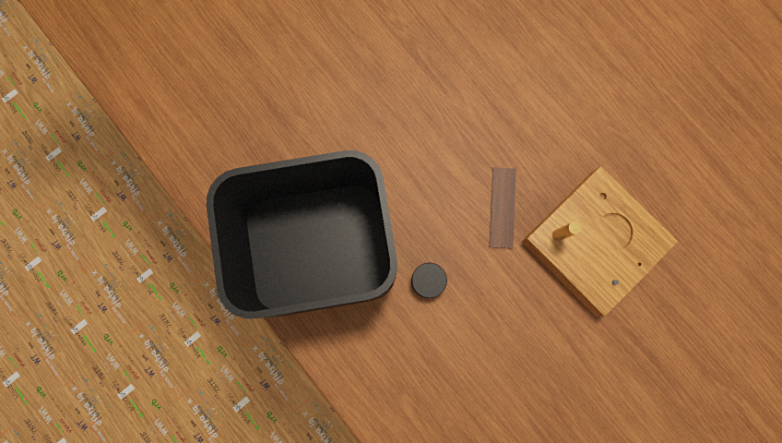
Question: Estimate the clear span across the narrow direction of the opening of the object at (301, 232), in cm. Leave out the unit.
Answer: 12.1

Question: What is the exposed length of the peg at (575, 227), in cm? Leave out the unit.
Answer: 6.0

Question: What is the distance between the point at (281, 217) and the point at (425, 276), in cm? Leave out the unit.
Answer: 16.9

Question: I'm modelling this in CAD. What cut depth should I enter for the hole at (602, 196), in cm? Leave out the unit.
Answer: 0.6

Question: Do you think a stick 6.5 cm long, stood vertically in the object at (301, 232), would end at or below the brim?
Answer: yes

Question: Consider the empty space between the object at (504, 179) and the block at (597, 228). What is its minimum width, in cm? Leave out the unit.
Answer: 0.9

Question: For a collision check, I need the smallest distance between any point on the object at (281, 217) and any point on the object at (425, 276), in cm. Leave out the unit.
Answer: 1.7

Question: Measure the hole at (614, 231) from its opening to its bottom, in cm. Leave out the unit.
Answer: 0.5

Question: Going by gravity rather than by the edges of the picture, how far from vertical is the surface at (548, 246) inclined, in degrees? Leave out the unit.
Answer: 90

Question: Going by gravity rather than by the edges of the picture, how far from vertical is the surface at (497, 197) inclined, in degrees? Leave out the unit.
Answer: 89

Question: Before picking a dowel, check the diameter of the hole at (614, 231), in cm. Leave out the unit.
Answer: 4.0

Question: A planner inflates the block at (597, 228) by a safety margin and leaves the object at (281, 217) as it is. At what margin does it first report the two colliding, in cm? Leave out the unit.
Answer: 14.1

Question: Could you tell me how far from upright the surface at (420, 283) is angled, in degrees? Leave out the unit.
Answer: 90

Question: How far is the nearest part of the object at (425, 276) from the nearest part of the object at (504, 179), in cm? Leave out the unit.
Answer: 5.8

